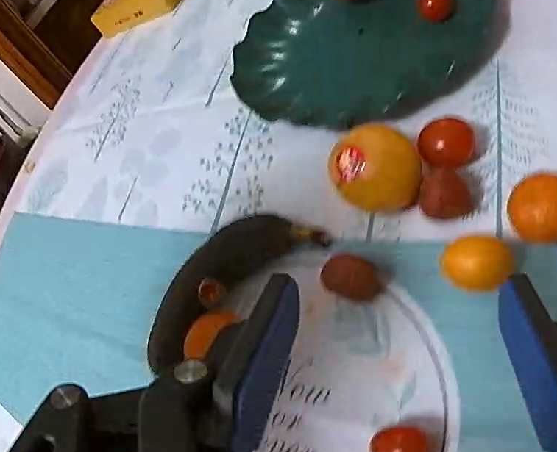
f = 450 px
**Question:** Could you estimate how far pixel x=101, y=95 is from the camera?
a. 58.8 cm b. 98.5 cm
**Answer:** a.

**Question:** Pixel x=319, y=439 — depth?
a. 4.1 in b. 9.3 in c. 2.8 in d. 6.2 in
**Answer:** b.

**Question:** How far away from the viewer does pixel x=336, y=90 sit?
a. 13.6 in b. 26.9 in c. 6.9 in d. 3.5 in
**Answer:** a.

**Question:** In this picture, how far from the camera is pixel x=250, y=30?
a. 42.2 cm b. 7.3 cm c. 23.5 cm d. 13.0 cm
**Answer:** a.

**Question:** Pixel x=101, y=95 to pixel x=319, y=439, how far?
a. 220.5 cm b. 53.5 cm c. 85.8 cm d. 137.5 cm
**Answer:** b.

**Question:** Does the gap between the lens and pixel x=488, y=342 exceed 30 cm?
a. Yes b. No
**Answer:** b.

